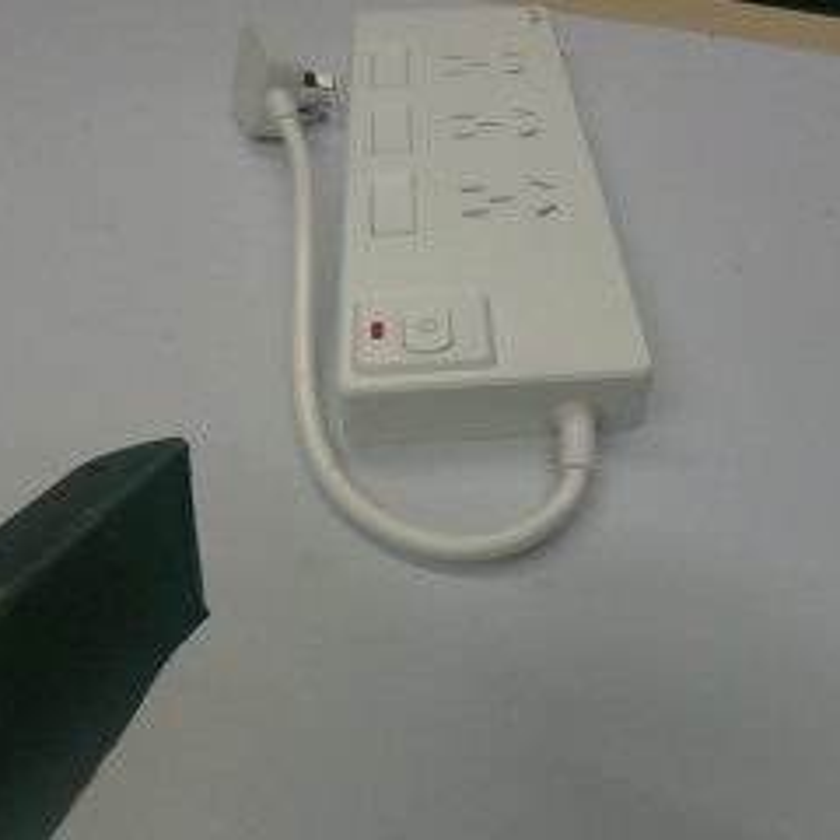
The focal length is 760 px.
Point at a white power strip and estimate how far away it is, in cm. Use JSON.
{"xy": [488, 225], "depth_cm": 24.1}
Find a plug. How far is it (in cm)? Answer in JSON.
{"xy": [267, 71], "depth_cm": 29.0}
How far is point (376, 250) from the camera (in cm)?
23.4
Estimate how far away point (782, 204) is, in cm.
28.5
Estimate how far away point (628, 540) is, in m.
0.200
